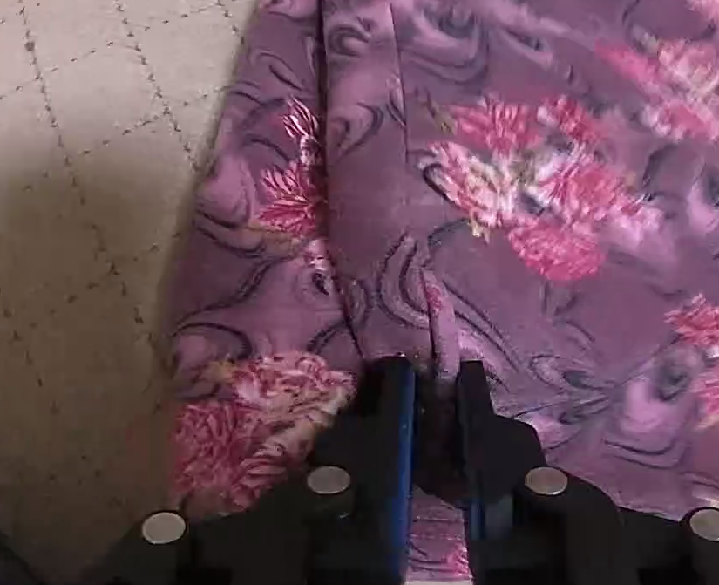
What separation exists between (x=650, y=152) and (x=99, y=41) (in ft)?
0.691

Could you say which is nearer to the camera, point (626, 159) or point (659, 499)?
point (659, 499)

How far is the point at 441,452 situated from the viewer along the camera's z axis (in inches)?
4.67

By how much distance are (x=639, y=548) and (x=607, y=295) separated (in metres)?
0.099

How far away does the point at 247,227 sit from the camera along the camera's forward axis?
13.8 cm

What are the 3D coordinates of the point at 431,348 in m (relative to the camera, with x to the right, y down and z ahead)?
(0.016, 0.013, 0.122)

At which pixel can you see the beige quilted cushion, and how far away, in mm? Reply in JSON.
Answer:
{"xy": [6, 26], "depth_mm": 164}

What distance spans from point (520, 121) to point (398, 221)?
0.062m

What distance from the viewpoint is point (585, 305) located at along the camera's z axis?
148mm

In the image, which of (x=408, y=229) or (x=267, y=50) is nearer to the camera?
(x=408, y=229)

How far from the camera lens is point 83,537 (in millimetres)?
131

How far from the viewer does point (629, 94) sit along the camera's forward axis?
176 mm

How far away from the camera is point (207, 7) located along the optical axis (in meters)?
0.179

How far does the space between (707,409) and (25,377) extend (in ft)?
0.705

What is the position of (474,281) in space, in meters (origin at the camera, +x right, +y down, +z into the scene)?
(0.030, -0.003, 0.140)

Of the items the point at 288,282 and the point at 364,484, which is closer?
the point at 364,484

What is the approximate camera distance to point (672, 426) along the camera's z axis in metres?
0.144

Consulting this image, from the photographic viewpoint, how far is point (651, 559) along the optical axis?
64 mm
